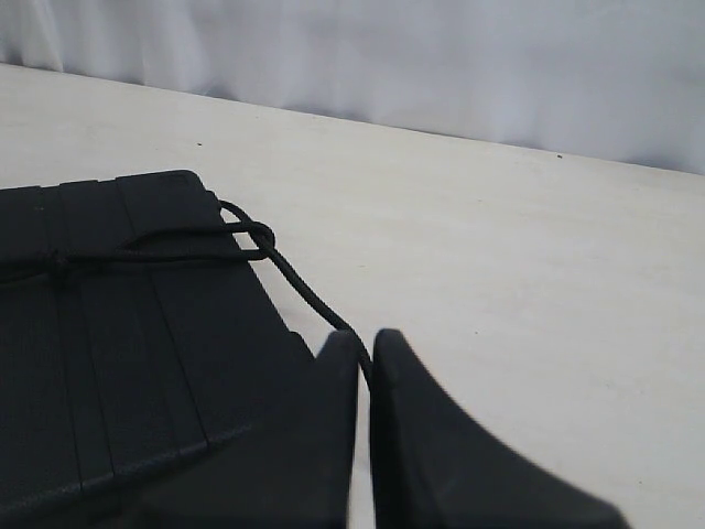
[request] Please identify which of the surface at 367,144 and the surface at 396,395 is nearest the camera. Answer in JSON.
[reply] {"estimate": "surface at 396,395"}
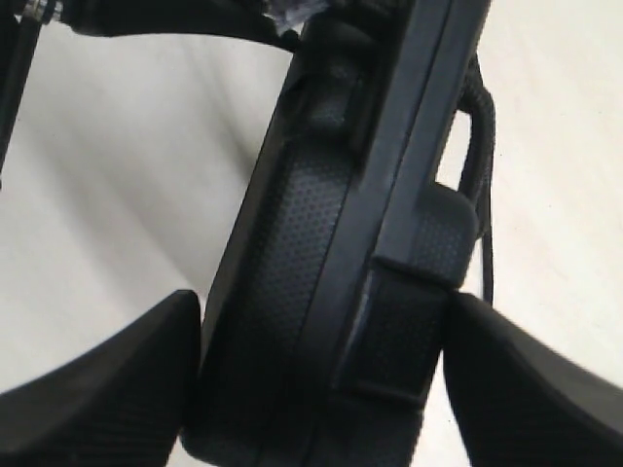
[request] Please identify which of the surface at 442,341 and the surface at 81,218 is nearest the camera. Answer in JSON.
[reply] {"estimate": "surface at 442,341"}
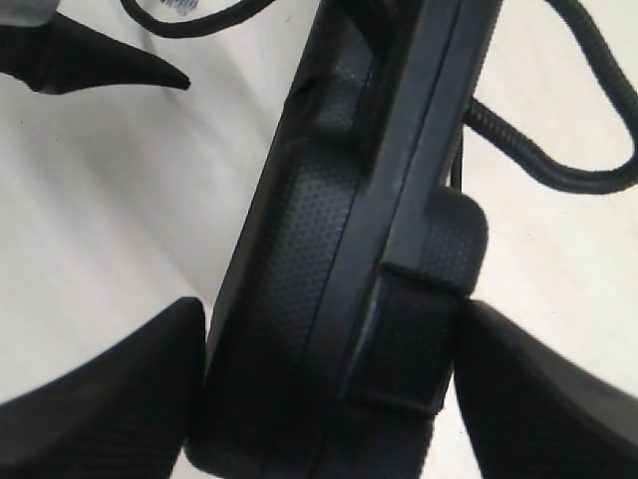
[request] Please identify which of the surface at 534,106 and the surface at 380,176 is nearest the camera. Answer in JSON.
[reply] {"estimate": "surface at 380,176"}
